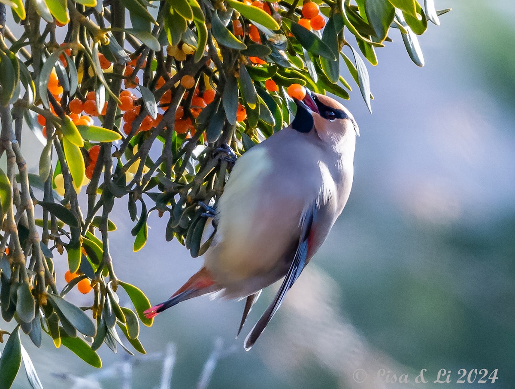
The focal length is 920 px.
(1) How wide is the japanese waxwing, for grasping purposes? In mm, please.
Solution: Around 62 mm across.
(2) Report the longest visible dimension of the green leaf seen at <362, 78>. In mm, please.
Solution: I'd guess 33 mm.
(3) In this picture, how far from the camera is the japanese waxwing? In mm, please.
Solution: It's about 497 mm away.
